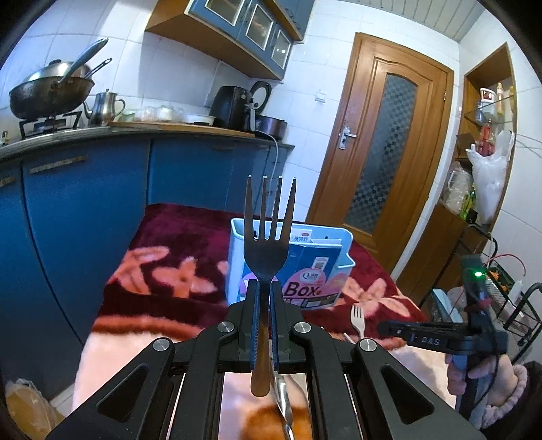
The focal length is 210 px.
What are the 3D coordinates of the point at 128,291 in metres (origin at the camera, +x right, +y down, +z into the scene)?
(-0.202, 0.088, 0.249)

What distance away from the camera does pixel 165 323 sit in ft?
0.713

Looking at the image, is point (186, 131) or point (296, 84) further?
point (296, 84)

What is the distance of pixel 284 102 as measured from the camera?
1.429 meters

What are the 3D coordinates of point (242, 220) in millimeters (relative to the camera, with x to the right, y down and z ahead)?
(-33, -16, 287)

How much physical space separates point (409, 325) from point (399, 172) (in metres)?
1.454

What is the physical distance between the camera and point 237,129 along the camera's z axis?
1.131 meters

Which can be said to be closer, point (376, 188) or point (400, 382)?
point (400, 382)

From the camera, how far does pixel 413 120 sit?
1079 mm

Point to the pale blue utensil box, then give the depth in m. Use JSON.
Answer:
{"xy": [325, 267], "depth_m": 0.269}

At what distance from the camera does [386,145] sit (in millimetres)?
1242

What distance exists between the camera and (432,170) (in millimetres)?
1140

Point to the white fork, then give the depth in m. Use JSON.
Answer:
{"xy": [357, 318], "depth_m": 0.301}

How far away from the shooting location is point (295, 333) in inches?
2.80

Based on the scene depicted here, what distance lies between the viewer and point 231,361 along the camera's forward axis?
0.204ft

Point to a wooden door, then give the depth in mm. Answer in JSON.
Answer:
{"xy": [383, 146], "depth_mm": 1252}

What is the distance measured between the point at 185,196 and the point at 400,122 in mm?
1488

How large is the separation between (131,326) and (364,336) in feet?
1.065

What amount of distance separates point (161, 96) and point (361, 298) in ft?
4.118

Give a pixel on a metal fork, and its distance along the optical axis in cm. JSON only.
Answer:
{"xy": [266, 255], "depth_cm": 12.0}

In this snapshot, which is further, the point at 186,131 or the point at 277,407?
the point at 186,131
